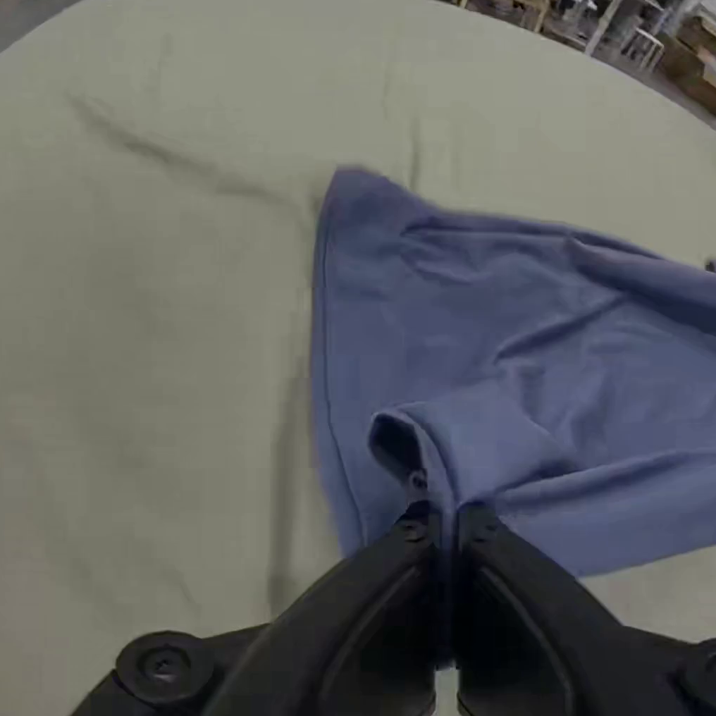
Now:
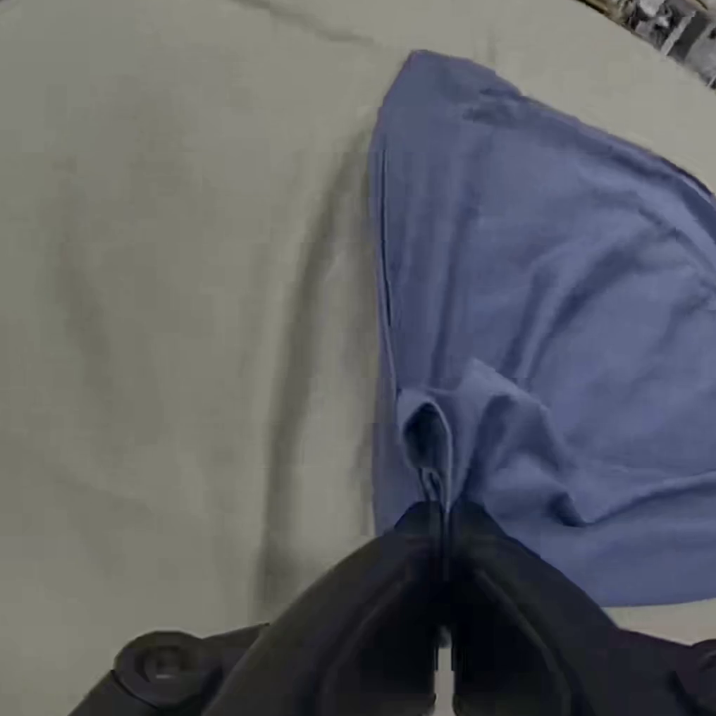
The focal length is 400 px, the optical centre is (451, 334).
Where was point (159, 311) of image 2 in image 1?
[165, 566]
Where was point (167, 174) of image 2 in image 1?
[120, 421]
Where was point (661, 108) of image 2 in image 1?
[596, 143]
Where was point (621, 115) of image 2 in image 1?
[553, 179]
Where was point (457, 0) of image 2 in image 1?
[367, 68]
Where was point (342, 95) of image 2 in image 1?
[257, 273]
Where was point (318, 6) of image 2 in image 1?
[219, 128]
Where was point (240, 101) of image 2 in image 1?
[160, 308]
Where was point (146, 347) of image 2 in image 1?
[167, 596]
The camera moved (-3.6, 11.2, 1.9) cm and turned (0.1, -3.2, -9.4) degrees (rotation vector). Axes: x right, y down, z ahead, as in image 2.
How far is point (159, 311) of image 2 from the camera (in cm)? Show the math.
In image 1: (165, 566)
Lens distortion: too large to triangulate
Estimated depth ~ 15.0 cm
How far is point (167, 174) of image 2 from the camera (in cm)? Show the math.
In image 1: (120, 421)
Lens distortion: too large to triangulate
Estimated depth ~ 17.9 cm
